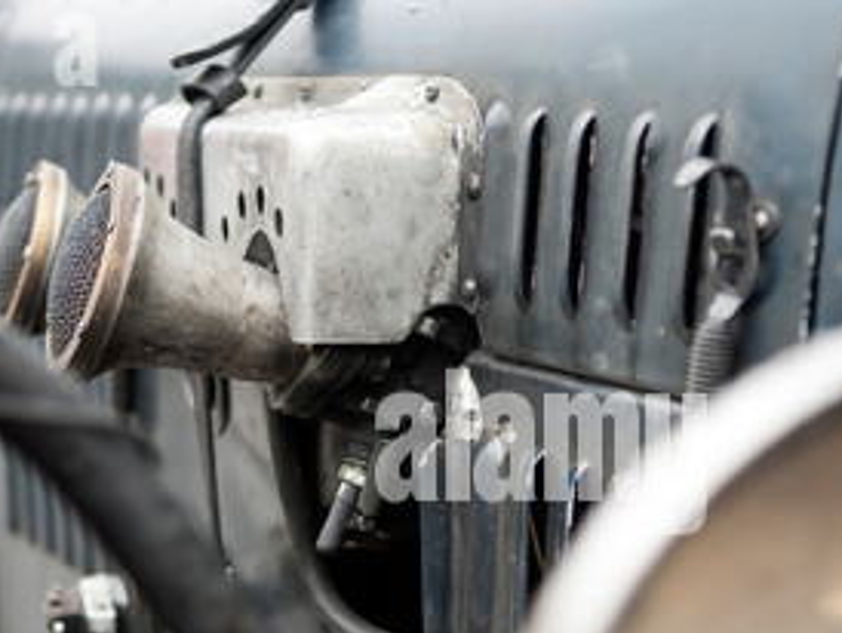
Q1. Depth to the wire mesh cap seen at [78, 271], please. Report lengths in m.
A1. 1.422m.

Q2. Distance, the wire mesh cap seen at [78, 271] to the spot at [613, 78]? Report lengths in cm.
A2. About 30.6cm, straight-line.

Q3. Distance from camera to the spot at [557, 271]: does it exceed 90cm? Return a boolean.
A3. True

